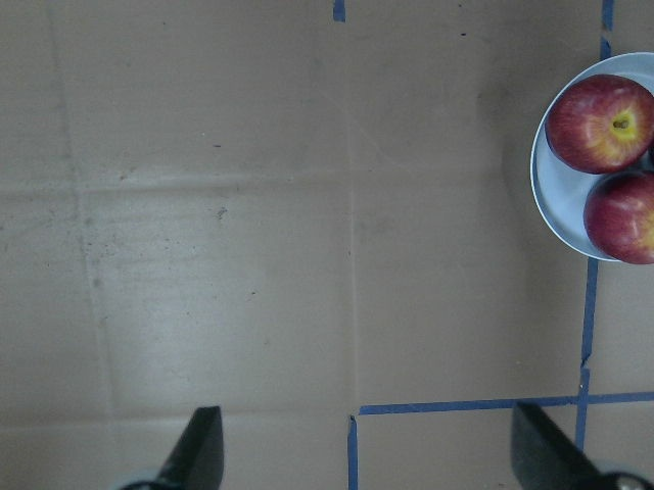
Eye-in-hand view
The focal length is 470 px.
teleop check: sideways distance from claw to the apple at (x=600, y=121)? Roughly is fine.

right by 8 inches

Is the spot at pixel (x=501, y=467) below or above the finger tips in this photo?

below

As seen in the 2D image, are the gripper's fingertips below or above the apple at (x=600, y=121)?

below

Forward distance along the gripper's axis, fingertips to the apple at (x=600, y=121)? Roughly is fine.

9 inches

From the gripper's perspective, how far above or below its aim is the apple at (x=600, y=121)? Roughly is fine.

up by 5 inches

